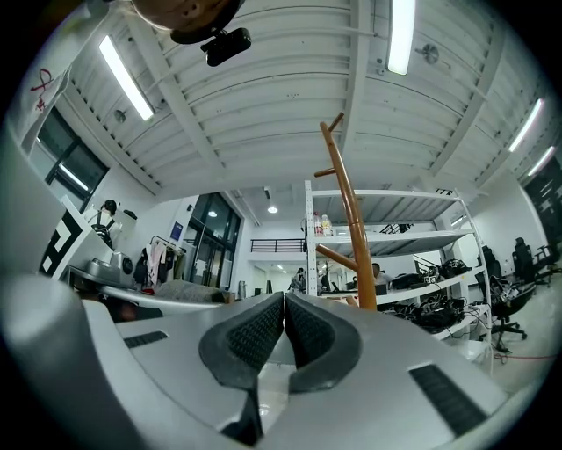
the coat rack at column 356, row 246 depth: 0.237 metres
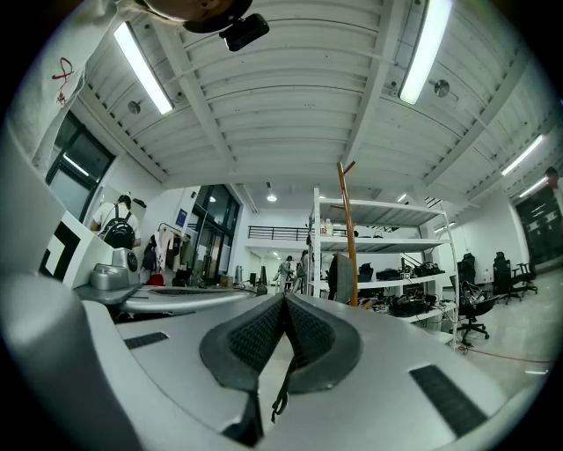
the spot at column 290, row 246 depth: 5.645 metres
